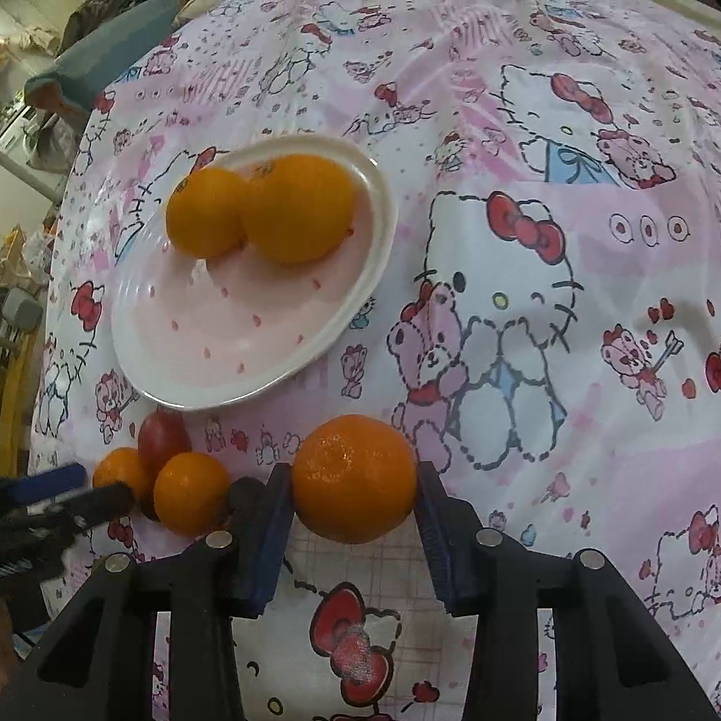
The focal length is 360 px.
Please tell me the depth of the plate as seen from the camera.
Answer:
20.6 centimetres
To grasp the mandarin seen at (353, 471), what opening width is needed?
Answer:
3.8 centimetres
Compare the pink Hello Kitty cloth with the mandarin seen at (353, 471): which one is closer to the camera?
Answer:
the mandarin
